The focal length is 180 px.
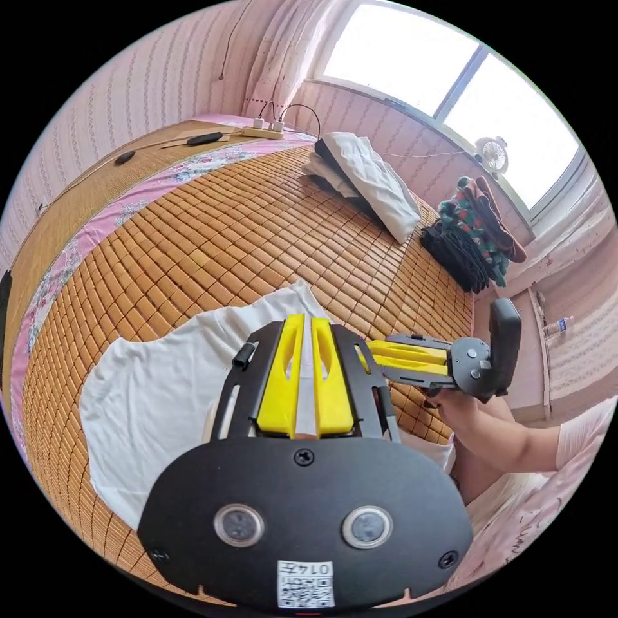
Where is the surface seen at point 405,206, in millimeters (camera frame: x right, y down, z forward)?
(253, -292, 403)

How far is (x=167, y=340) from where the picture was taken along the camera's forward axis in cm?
19.4

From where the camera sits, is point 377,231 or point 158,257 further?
point 377,231

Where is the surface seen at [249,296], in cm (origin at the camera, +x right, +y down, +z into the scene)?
(-9.2, -2.6, 25.6)

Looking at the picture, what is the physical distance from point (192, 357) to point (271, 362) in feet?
0.590

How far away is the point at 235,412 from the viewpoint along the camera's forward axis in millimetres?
61

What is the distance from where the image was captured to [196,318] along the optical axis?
214 mm

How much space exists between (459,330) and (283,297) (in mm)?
424

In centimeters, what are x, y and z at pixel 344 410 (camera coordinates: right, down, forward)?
(1.3, 3.8, 6.5)

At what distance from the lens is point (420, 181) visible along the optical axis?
3.089 ft

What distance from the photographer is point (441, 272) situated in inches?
16.93

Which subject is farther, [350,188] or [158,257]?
[350,188]

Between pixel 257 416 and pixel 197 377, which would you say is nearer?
pixel 257 416

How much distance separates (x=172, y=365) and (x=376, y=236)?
1.571ft

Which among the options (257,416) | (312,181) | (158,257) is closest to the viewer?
(257,416)

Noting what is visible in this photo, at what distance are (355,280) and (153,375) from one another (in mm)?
351

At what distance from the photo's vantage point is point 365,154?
0.379 metres

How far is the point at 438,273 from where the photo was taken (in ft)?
1.394

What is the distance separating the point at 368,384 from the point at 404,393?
24.1 centimetres

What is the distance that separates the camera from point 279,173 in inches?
16.84

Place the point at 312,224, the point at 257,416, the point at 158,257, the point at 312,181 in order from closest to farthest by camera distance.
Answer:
the point at 257,416 → the point at 158,257 → the point at 312,224 → the point at 312,181

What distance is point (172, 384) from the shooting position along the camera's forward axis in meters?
0.178

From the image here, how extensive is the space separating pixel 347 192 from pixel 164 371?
523 mm
